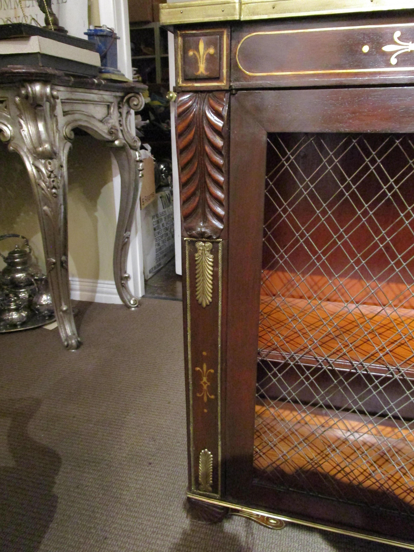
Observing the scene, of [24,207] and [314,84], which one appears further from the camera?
[24,207]

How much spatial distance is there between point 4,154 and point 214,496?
5.25 feet

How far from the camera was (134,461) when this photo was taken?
41.6 inches

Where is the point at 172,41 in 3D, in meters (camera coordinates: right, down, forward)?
(-0.16, -1.05, 1.86)

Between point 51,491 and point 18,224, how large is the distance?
129 centimetres

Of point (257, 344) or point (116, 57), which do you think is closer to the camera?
point (257, 344)

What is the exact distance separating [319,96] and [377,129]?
9cm

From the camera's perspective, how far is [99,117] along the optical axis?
1.45m

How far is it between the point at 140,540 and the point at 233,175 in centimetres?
76

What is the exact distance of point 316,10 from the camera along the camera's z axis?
529mm

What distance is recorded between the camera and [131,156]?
162 cm

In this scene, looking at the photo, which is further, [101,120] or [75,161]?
[75,161]

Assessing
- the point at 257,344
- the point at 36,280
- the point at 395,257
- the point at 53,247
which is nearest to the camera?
the point at 257,344

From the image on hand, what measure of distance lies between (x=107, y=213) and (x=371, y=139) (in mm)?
1243

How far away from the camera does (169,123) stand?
7.93ft

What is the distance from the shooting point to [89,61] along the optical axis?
53.8 inches

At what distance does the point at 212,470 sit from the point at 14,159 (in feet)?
5.04

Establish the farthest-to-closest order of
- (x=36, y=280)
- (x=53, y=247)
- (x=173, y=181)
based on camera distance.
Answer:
(x=173, y=181)
(x=36, y=280)
(x=53, y=247)

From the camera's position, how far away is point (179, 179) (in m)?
0.67

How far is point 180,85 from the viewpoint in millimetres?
610

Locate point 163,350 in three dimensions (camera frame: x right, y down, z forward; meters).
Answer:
(-0.16, 0.28, 1.54)

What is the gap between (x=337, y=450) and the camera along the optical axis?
0.88m

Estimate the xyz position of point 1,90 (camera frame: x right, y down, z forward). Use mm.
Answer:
(-596, -539, 1196)
